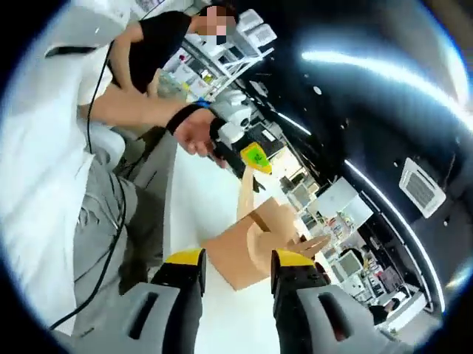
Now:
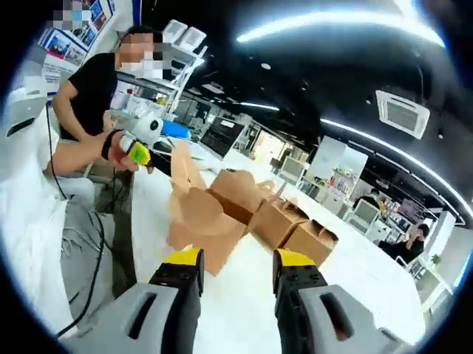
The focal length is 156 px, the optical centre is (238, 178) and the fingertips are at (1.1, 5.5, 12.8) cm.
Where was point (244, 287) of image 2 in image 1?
[255, 305]
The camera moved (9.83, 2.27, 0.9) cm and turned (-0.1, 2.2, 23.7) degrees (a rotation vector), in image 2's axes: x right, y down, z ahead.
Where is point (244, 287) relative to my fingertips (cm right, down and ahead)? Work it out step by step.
In image 1: (255, 305)
Lens distortion: too large to triangulate
Estimated depth ≈ 19.6 cm
Right of the camera ≈ 0.8 cm
Down from the camera ≈ 16.8 cm
Offset = (right, down, depth) - fingertips = (0.8, 16.8, 19.6) - (1.1, 5.5, 12.8) = (-0.3, 11.3, 6.8) cm
Between the fingers? no
